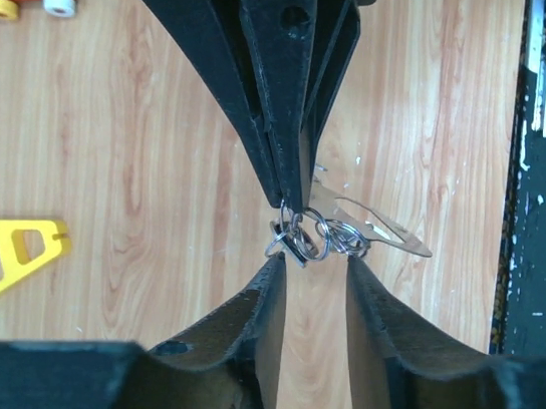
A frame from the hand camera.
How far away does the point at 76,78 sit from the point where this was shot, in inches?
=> about 18.6 in
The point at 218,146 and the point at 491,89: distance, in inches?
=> about 10.4 in
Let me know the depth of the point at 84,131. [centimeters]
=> about 47.0 cm
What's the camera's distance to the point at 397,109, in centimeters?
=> about 39.9 cm
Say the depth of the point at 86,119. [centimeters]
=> about 47.0 cm
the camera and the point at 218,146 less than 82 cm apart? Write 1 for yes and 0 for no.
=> 1
